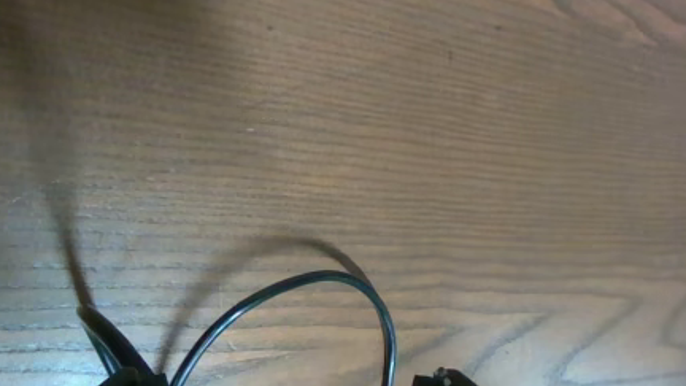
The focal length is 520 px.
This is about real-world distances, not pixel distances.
Operator: I'd like to know the distance between the spot at pixel (x=313, y=80) and the spot at pixel (x=377, y=80).
Robot: The Euclidean distance from the spot at pixel (x=313, y=80) to the spot at pixel (x=377, y=80) measures 3 centimeters.
Operator: Along the viewing direction, how far away is the spot at pixel (x=578, y=318)?
Robot: The spot at pixel (x=578, y=318) appears at a camera distance of 36 centimeters.
Operator: Depth to the spot at pixel (x=377, y=80), please.
Robot: The spot at pixel (x=377, y=80) has a depth from the camera of 24 centimeters.
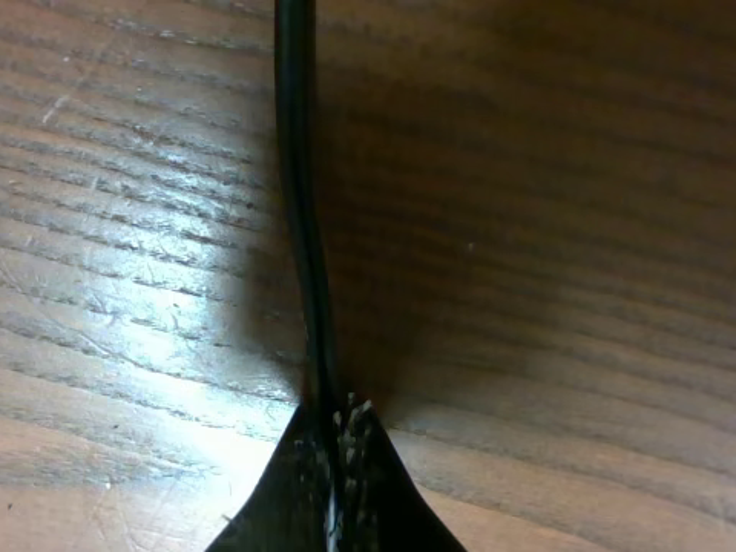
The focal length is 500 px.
Operator: I'd like to know the distance between the spot at pixel (x=696, y=146) and the spot at pixel (x=230, y=187).
Robot: The Euclidean distance from the spot at pixel (x=696, y=146) to the spot at pixel (x=230, y=187) measures 7 centimeters.
Operator: Along the viewing direction, how far away is the spot at pixel (x=696, y=146)?
Robot: The spot at pixel (x=696, y=146) appears at a camera distance of 8 centimeters.
Operator: Depth to the spot at pixel (x=230, y=187), please.
Robot: The spot at pixel (x=230, y=187) has a depth from the camera of 8 centimeters.
